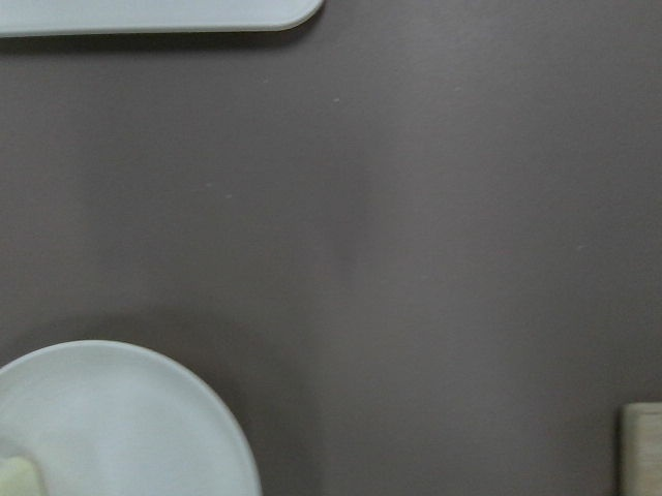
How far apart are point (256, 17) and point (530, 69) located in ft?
0.562

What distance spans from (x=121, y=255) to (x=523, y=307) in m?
0.251

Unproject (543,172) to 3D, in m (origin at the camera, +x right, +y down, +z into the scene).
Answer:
(0.129, -0.045, 0.292)

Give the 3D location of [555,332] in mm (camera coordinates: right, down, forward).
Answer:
(135, 52, 289)

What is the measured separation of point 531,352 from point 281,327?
152 mm

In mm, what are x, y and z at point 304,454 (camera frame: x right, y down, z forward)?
(-17, 127, 292)

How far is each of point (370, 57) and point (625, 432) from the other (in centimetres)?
27.2

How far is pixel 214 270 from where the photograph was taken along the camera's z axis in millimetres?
298

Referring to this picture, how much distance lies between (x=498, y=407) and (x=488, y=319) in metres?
0.053

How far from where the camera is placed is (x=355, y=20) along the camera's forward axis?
0.300 metres

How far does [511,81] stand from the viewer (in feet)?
0.965

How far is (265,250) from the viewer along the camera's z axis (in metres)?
0.297

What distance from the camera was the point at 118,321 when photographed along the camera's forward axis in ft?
0.982

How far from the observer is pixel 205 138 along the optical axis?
11.85 inches

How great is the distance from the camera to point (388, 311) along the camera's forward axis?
0.293m

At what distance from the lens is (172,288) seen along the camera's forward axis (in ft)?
0.980

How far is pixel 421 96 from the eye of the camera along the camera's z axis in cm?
29.6

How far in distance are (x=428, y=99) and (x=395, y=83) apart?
2.3 cm
